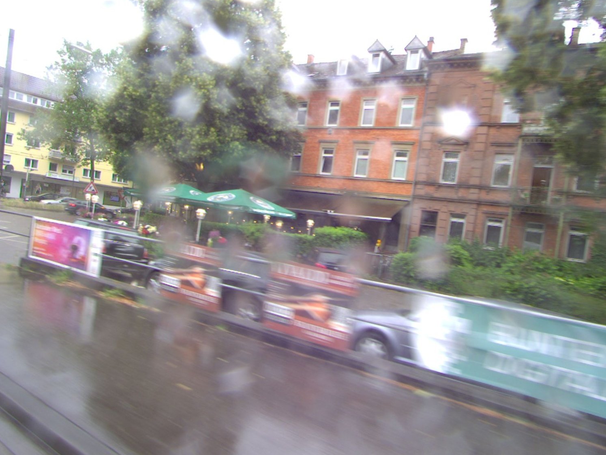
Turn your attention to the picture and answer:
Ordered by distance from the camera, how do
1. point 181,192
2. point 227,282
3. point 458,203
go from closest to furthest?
1. point 227,282
2. point 181,192
3. point 458,203

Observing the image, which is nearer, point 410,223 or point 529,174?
point 529,174

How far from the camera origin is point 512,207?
70.1ft

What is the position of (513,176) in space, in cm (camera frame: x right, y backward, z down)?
(1221, -2271, -284)

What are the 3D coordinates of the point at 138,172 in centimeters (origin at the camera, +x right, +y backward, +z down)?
(-1035, -2587, -333)

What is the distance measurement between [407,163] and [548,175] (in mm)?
9615

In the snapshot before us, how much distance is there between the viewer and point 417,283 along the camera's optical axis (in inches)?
715

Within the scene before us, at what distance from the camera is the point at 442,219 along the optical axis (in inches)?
967

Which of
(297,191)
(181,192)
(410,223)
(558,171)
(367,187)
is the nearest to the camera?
(181,192)

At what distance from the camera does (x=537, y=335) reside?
343 cm

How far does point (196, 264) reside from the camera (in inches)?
226

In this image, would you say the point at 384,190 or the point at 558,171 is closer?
the point at 558,171

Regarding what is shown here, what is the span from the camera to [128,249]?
11130mm

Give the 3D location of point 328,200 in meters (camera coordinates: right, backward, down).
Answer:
(1.80, -28.02, -1.82)

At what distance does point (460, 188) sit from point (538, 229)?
15.8 feet

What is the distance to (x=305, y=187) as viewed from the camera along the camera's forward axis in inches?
1187

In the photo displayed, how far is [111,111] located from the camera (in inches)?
965

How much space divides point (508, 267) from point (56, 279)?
65.2 ft

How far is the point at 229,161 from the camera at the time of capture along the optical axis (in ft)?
79.3

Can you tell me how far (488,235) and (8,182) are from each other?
213 feet

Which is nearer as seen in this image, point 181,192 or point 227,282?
point 227,282

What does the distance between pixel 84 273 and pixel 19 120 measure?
60472 mm

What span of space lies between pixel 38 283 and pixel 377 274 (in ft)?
49.3
